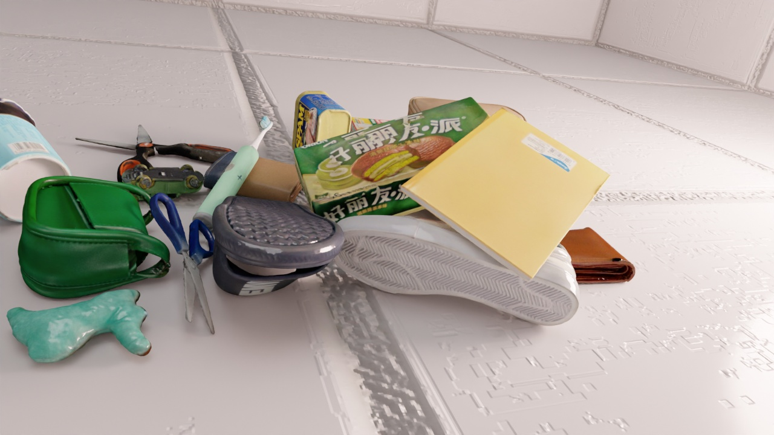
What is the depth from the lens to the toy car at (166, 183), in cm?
66.3
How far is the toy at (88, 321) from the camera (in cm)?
42.3
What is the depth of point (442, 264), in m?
0.500
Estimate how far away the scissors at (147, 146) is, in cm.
77.1
